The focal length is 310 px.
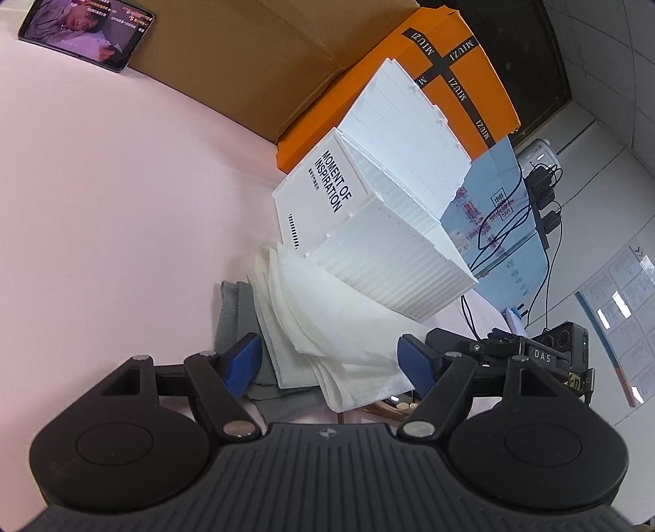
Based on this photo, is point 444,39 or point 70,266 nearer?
point 70,266

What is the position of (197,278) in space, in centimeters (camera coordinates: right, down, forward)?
(-7.9, 0.6, 17.4)

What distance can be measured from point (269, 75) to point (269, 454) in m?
0.383

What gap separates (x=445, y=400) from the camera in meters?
0.072

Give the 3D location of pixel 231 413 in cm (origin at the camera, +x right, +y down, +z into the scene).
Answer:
(-2.4, 3.6, 6.7)

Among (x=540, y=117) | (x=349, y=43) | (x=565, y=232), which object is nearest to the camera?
(x=349, y=43)

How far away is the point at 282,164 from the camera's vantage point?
1.183ft

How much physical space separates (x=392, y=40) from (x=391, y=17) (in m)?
0.040

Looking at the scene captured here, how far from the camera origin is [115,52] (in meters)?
0.205

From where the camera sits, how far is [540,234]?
2.628 feet

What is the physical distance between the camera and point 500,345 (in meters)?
0.191

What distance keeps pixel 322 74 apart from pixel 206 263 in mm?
289

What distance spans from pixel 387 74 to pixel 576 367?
34.2 cm

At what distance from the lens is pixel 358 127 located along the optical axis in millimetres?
277

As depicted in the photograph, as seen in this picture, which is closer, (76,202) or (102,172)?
(76,202)

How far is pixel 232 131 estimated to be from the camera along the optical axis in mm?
339

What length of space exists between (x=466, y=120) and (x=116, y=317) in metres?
0.417

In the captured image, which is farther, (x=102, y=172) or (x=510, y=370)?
(x=102, y=172)

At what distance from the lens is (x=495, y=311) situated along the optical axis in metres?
1.055

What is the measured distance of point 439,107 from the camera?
1.057 feet

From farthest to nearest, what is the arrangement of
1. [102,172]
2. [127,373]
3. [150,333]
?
[102,172]
[150,333]
[127,373]

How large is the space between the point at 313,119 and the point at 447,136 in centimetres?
16.9

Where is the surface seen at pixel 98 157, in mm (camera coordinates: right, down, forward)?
(-160, -77, 159)
